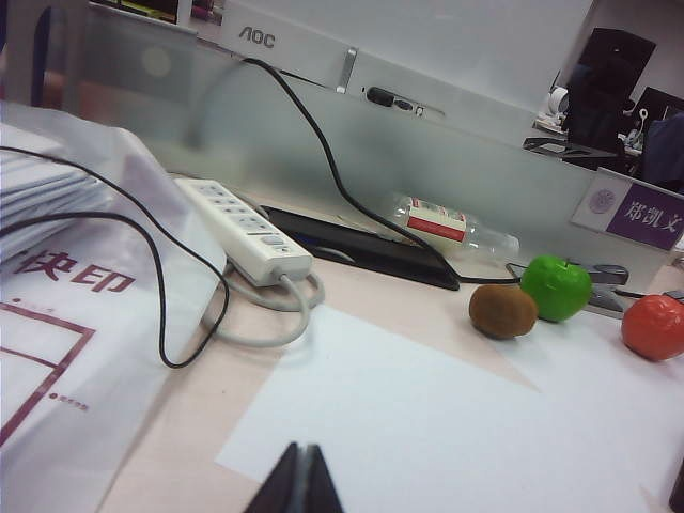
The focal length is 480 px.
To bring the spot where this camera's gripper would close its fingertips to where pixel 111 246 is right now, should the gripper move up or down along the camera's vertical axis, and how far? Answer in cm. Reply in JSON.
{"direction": "up", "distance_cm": 4.7}

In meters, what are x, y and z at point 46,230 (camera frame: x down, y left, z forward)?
(-0.020, 0.221, 0.354)

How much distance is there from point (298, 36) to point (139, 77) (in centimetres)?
28.8

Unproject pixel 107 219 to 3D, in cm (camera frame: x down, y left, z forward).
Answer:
(-3.2, 20.7, 41.5)

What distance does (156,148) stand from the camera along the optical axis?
0.65 metres

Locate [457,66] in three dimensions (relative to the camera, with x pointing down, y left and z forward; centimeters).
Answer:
(-30.0, -16.8, 76.6)

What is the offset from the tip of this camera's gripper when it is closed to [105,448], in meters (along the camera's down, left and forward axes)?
(0.064, 0.123, 0.167)

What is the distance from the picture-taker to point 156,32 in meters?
0.58

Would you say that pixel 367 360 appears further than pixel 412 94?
No

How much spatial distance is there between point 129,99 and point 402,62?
40.9 cm

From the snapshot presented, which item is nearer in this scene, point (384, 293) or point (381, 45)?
point (384, 293)

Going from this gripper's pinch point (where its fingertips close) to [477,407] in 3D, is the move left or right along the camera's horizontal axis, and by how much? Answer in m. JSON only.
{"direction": "right", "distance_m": 0.115}

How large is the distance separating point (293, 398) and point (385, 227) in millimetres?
355

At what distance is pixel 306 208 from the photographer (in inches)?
27.45

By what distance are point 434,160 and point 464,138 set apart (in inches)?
1.93

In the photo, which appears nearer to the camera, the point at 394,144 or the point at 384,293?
the point at 384,293

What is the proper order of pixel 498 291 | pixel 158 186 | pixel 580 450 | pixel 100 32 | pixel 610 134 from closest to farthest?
1. pixel 580 450
2. pixel 158 186
3. pixel 498 291
4. pixel 100 32
5. pixel 610 134

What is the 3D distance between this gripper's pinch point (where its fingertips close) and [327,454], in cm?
23.9

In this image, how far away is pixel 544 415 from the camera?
1.398 ft

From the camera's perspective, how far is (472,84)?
0.77 m

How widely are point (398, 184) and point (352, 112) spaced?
0.12 meters

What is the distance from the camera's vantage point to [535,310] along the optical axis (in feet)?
1.70

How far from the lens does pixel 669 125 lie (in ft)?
10.48

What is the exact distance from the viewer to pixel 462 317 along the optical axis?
540 millimetres

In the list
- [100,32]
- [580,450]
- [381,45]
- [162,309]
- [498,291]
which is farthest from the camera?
[381,45]

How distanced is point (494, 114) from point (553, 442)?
0.55 metres

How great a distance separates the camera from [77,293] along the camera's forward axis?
0.33m
